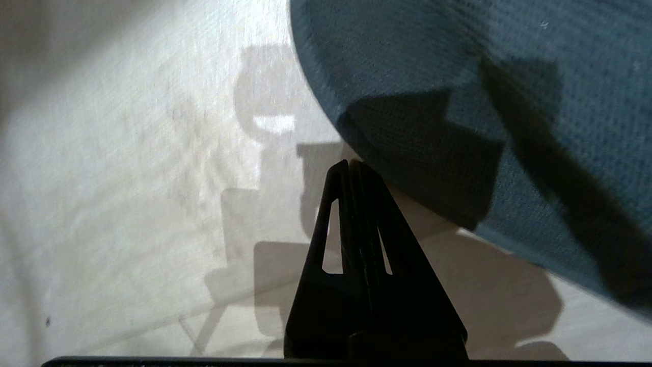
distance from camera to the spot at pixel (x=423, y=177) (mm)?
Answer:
114 millimeters.
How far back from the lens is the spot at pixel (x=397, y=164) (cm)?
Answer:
11.4 centimeters.
